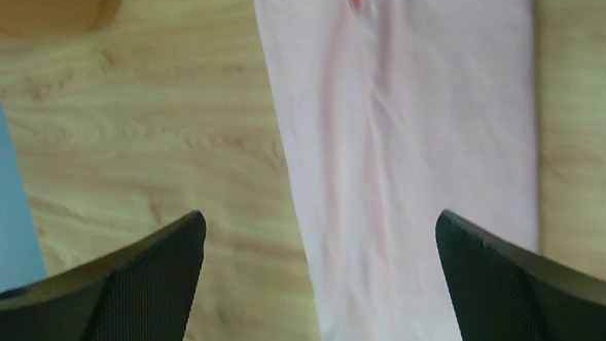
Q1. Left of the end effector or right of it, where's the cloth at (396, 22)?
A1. From what I can see, right.

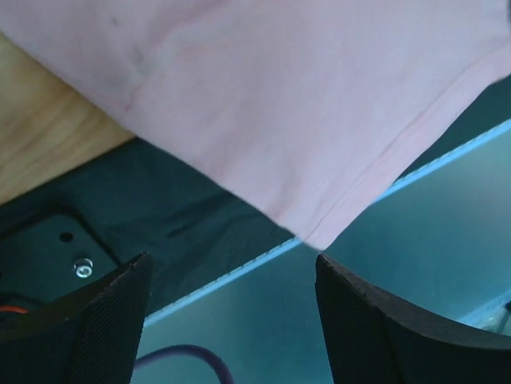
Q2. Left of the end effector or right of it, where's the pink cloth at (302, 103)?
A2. From what I can see, right.

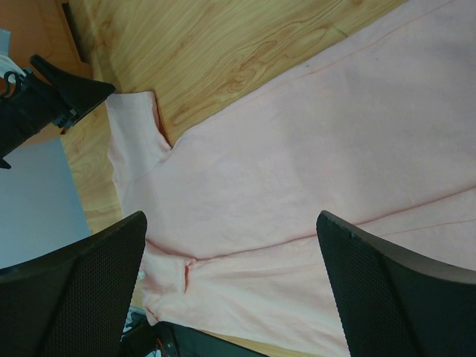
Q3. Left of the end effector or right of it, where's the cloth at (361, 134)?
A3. From what I can see, right.

